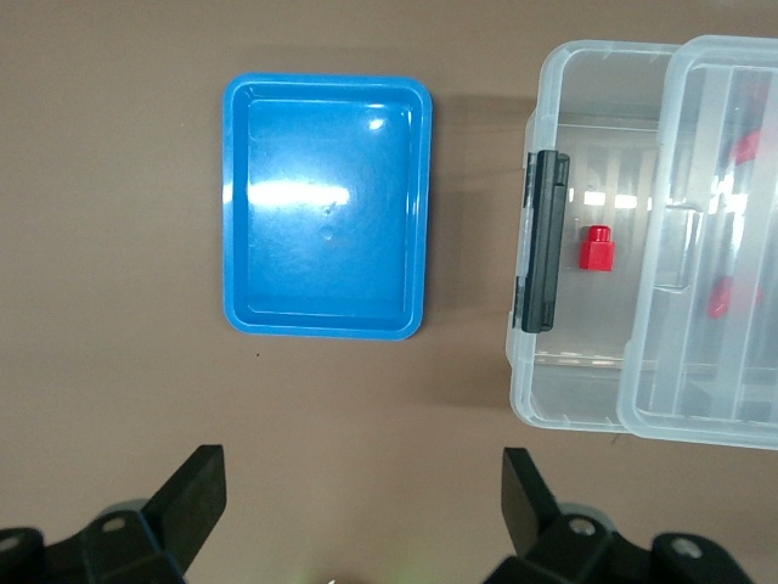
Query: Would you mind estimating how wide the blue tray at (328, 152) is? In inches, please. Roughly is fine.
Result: 10 in
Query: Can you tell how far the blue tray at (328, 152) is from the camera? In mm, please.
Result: 621 mm
